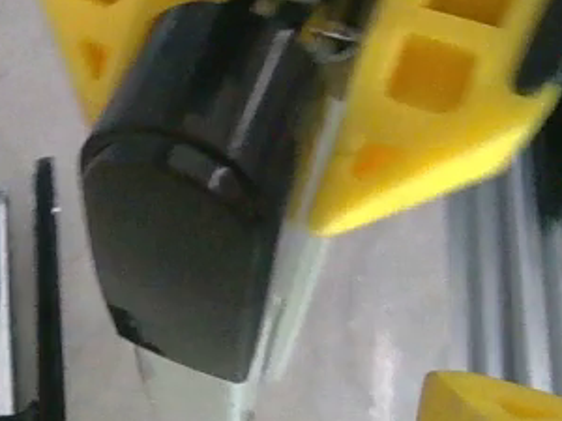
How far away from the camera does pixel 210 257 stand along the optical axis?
0.097 metres

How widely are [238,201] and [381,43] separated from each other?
0.111ft

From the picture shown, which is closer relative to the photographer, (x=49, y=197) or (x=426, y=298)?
(x=49, y=197)

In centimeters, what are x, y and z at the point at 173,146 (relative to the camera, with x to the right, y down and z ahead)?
(-1.3, -0.7, 8.5)

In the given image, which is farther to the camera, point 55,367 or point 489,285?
point 489,285

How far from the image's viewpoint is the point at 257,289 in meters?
0.101

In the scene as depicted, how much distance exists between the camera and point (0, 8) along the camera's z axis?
36.6 centimetres

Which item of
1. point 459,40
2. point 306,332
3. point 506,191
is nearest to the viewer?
point 459,40

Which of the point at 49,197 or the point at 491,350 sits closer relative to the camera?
the point at 49,197

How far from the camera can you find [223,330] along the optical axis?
11.2cm

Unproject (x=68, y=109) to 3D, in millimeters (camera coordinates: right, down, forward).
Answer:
(-104, -49, 349)

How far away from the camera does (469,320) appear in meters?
0.358

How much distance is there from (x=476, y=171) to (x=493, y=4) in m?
0.024

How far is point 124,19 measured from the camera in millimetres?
112

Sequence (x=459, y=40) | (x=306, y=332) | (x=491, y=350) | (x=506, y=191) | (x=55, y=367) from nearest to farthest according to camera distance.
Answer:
(x=459, y=40) < (x=55, y=367) < (x=306, y=332) < (x=491, y=350) < (x=506, y=191)

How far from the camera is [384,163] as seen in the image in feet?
0.355

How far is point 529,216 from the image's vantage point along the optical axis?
1.298 ft

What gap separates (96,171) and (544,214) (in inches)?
13.56

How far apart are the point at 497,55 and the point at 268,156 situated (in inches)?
1.40

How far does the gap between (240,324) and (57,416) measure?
184 millimetres

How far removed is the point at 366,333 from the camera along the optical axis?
34.0cm

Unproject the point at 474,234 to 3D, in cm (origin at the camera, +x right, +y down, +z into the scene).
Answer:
(9.3, 1.1, 38.1)
